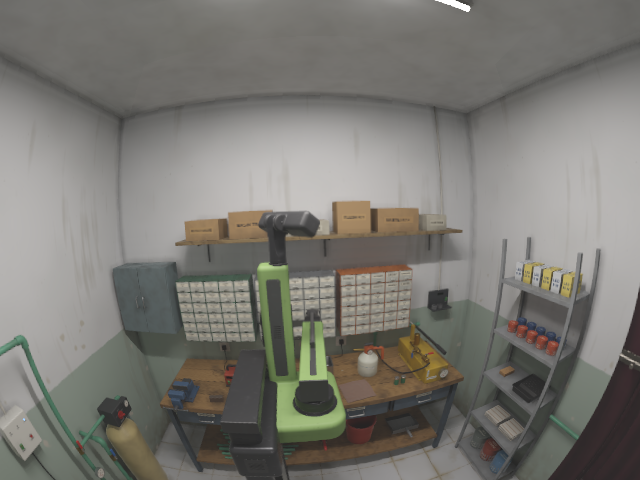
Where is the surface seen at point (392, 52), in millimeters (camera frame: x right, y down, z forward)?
(393, -1015, 1114)

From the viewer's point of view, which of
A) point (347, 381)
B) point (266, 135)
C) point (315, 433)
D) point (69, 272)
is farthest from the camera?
point (266, 135)

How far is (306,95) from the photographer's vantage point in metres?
1.723

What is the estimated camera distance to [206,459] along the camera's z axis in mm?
1388

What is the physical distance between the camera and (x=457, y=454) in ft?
4.801

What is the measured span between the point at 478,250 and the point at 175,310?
97.61 inches

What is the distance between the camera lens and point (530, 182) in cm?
131.9

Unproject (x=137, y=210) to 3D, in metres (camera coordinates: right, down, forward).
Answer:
(-1.415, -0.229, 1.662)

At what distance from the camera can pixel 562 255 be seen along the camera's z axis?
1086 millimetres

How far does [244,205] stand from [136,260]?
39.87 inches

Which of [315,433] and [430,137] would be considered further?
[430,137]

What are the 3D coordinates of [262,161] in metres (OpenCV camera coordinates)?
(-0.406, -0.554, 1.747)

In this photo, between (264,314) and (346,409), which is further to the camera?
(346,409)

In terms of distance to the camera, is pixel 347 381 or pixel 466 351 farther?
pixel 466 351

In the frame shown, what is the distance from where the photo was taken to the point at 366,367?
5.377 ft

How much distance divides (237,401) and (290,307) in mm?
382

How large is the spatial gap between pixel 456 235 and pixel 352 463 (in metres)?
2.134

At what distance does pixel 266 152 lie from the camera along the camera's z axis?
1.743 meters

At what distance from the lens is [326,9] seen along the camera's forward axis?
0.784 meters

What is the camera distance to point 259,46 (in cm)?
104.1

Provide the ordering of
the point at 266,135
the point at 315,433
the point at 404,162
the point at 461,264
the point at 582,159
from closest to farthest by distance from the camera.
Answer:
the point at 315,433, the point at 582,159, the point at 266,135, the point at 404,162, the point at 461,264

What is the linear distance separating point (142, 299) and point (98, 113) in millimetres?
1404

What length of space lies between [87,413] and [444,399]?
3191 millimetres
